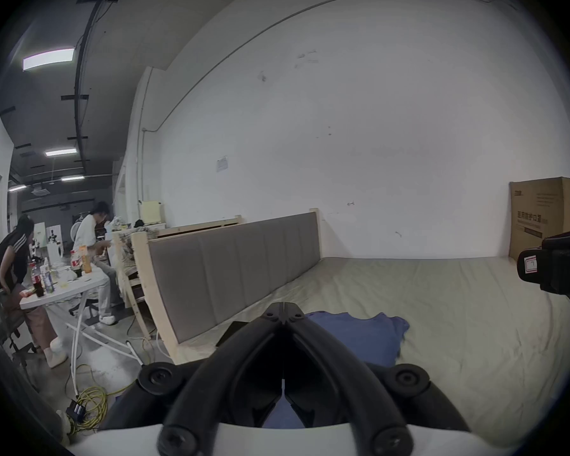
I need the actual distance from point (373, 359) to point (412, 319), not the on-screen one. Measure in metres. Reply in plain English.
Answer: As the crow flies, point (373, 359) to point (412, 319) is 0.228 m.
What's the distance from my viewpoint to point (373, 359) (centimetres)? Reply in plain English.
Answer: Point (373, 359) is at a depth of 34.3 cm.
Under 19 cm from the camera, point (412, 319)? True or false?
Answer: false
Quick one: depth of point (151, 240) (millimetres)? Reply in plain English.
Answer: Along the camera's viewing axis, point (151, 240) is 429 mm out.
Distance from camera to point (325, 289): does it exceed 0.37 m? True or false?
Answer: true
